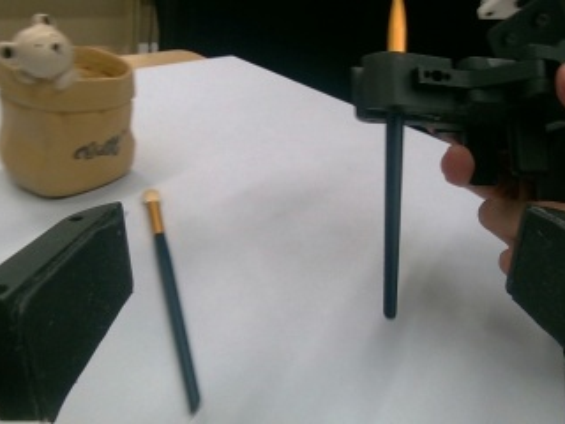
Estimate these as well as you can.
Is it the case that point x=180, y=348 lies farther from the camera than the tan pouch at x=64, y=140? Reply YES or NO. NO
